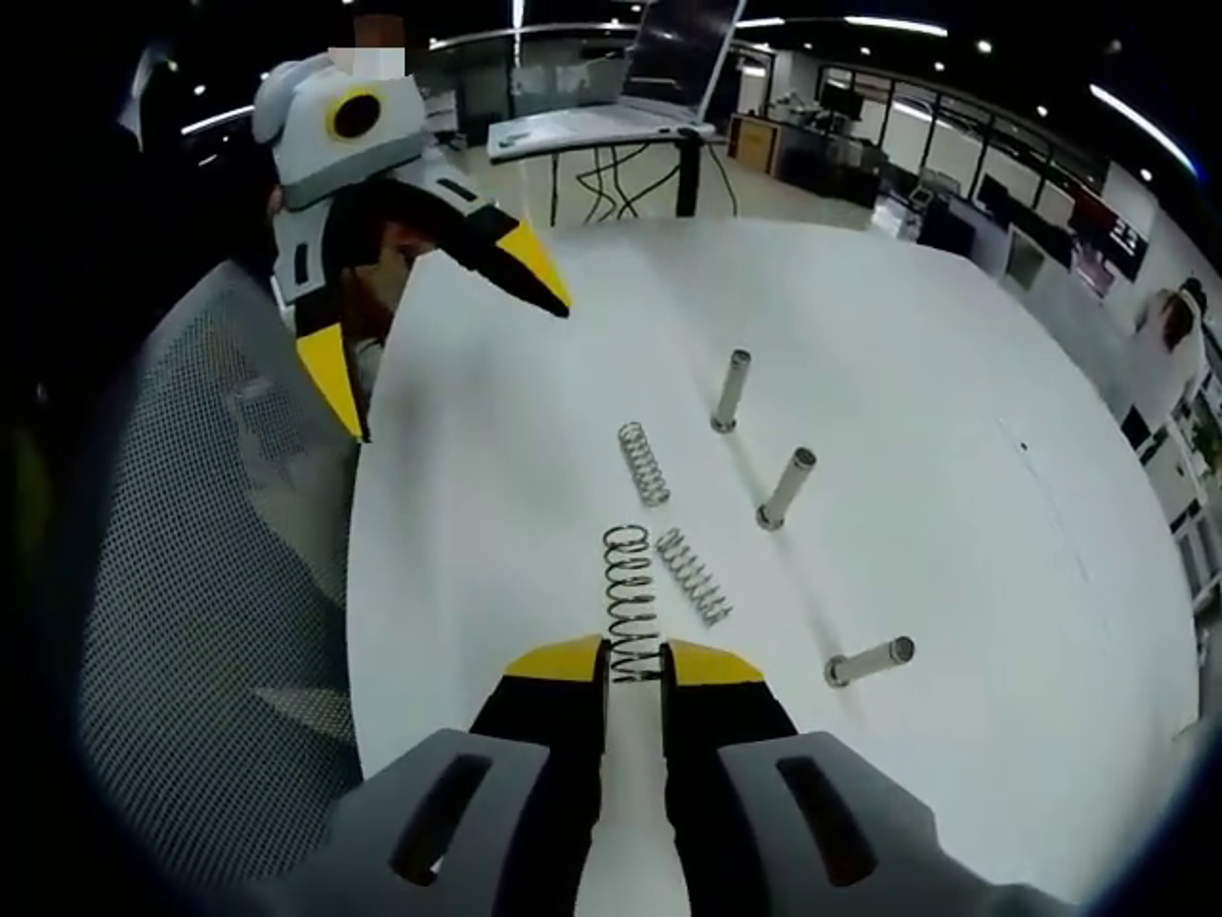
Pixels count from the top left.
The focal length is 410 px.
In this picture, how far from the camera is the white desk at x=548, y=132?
I'd estimate 0.358 m.
